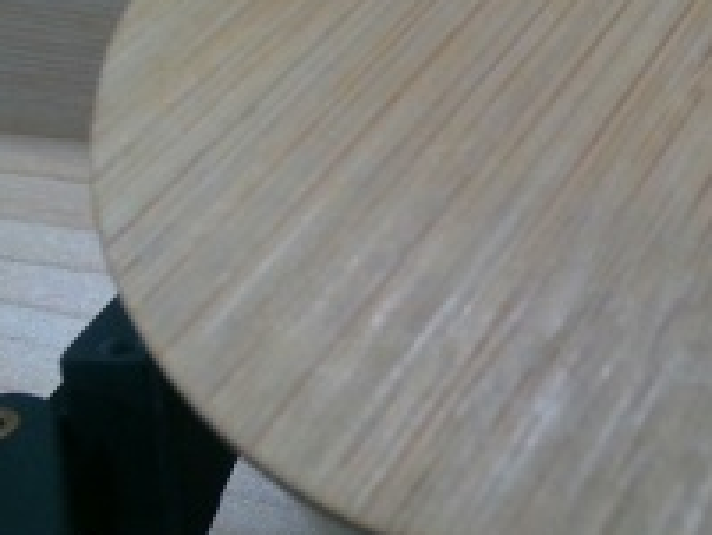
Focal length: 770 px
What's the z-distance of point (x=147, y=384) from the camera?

About 8.4 centimeters.

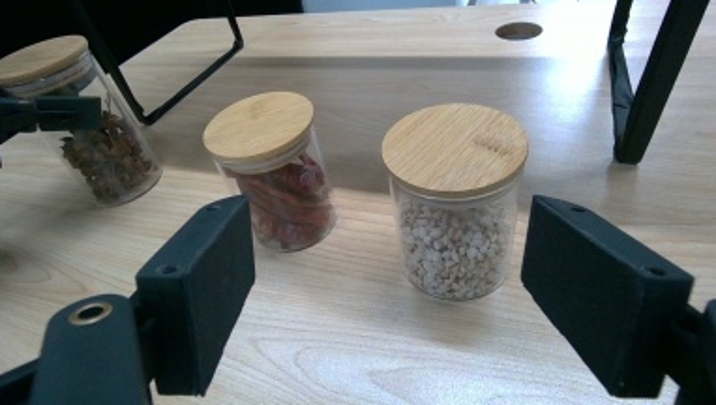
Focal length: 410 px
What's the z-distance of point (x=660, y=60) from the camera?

About 22.4 centimeters.

